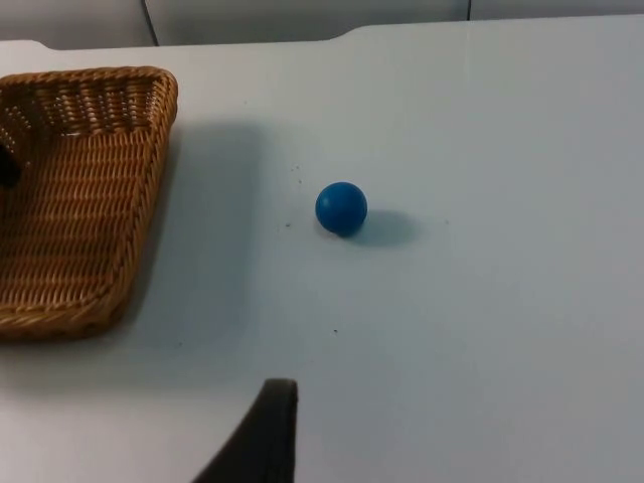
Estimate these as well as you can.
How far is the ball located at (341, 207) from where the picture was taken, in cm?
50.5 cm.
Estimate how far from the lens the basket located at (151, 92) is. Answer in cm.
62.1 cm.
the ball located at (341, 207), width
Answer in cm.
4.4 cm.
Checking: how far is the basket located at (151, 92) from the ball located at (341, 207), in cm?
25.4 cm.
